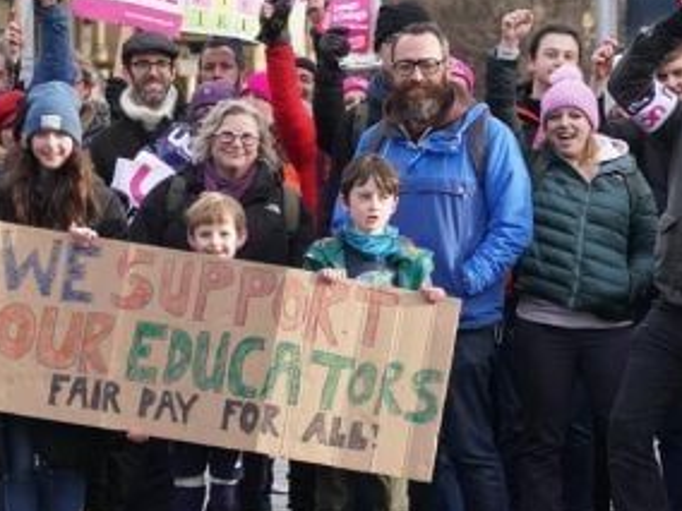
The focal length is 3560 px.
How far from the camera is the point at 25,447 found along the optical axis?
13.5 m

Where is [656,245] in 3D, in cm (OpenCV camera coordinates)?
(124, -4, 1405)

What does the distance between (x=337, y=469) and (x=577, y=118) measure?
73.3 inches

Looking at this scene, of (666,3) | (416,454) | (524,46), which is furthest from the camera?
(666,3)

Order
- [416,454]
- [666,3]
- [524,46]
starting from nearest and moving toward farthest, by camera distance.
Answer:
[416,454], [524,46], [666,3]

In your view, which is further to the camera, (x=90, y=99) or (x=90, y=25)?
(x=90, y=25)

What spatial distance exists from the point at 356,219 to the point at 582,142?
135cm

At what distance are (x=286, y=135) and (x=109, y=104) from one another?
12.8 ft

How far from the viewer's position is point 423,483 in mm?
13823

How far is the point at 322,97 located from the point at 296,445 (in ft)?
6.29

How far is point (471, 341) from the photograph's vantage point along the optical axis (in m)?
13.7

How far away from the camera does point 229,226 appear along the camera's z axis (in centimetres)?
1339

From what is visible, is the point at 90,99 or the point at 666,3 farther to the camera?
the point at 666,3

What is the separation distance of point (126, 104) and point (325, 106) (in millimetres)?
1310

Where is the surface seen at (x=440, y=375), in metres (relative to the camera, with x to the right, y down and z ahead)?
(0.37, 0.45, 13.27)

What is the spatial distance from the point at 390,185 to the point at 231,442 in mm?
1144

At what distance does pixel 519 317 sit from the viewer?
14.2 m

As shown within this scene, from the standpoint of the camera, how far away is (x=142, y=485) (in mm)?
13954

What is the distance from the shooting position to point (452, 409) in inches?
541

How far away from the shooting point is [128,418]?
13455 millimetres

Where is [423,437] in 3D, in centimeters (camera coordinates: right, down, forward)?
(31, 68, 1325)

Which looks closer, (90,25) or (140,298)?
(140,298)

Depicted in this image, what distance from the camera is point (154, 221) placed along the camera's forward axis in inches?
544
